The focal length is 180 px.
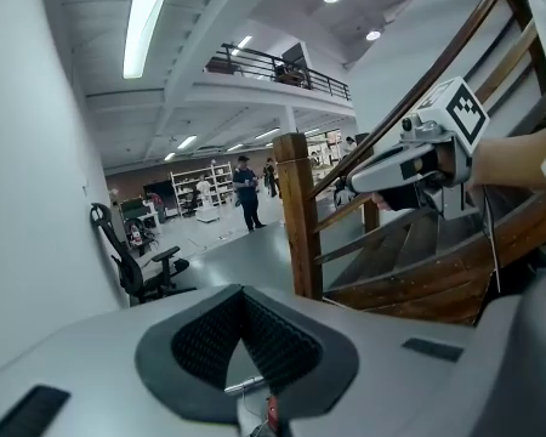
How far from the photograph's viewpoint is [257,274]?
206.5 centimetres

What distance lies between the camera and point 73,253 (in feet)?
1.828

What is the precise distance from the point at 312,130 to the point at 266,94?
3.004 metres

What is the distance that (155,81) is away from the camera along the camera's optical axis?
1723 mm

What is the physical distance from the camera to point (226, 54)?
2.665m

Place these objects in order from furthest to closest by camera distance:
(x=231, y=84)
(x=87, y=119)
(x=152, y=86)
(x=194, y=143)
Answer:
(x=194, y=143) → (x=231, y=84) → (x=152, y=86) → (x=87, y=119)

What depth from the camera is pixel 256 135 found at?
5.208 m

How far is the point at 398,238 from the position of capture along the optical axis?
1.489 metres

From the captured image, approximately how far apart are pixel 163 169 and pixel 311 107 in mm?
4798

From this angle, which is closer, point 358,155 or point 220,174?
point 358,155

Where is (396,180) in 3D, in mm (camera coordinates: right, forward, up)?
(117, 159, 33)

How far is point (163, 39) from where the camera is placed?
1059 mm

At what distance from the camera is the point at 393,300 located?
1.016 metres

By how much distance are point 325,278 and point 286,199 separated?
37.09 inches

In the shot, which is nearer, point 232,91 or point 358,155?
point 358,155

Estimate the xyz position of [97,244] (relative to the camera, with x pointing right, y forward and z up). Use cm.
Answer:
(-132.5, 102.1, -23.9)

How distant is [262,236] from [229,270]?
1.117 meters

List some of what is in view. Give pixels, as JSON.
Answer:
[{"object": "ceiling lamp", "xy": [146, 6]}]
